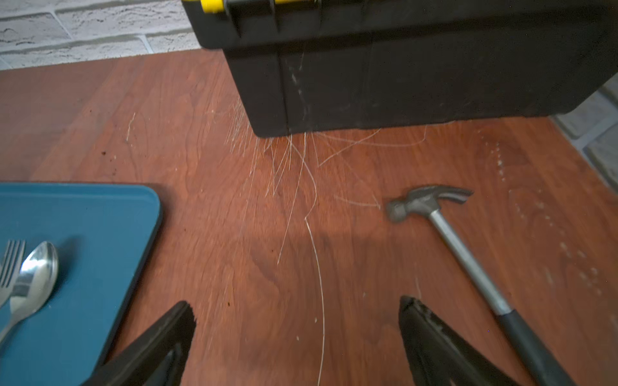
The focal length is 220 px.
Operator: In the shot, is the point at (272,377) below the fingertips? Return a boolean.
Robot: True
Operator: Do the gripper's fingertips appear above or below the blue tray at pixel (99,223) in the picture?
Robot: Below
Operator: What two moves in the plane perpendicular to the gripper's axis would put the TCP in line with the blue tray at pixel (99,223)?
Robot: 19.1 centimeters left / 2.9 centimeters down
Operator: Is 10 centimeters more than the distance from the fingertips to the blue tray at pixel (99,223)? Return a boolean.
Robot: False
